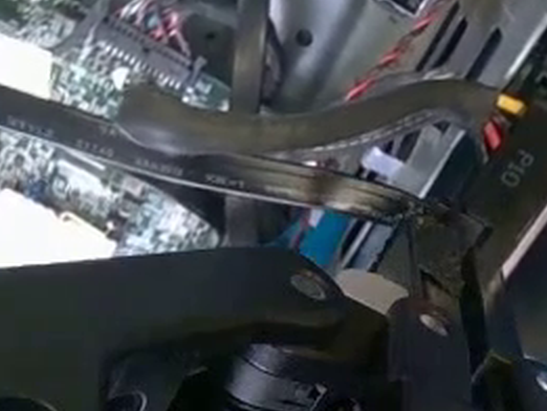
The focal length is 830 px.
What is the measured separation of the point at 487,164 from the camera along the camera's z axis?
0.145m

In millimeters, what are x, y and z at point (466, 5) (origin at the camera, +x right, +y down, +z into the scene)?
(46, -48, 201)

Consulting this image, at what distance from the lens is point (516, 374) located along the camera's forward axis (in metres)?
0.117

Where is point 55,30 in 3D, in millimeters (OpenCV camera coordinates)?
(-69, -55, 293)

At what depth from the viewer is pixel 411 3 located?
0.641 ft

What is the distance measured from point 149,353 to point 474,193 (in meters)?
0.076

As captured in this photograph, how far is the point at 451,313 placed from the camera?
12.0cm

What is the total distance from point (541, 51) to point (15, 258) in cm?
22.9

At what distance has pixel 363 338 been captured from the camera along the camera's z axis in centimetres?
11.2

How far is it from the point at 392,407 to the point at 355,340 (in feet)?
0.063

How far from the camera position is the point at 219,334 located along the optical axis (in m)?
0.096

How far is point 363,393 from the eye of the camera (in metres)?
0.106

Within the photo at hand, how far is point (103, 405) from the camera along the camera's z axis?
77 millimetres

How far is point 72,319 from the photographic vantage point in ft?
0.283

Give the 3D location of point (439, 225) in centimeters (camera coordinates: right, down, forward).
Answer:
(3.0, 0.4, 14.9)

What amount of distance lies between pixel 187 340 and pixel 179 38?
0.662ft
